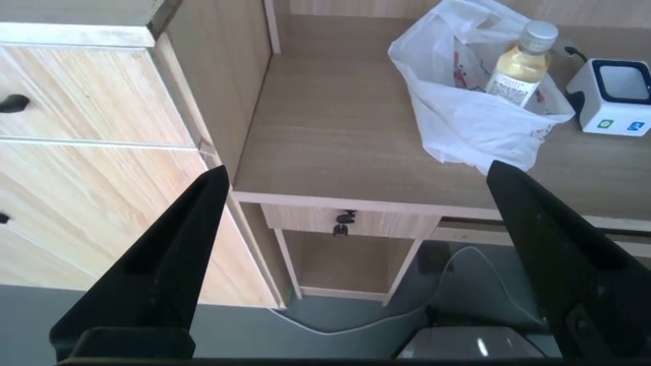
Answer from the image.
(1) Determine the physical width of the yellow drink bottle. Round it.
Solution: about 2 inches
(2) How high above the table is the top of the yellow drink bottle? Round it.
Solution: about 7 inches
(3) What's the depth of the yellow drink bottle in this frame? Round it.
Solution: about 17 inches
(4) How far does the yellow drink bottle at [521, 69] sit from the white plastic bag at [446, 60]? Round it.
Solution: about 8 inches
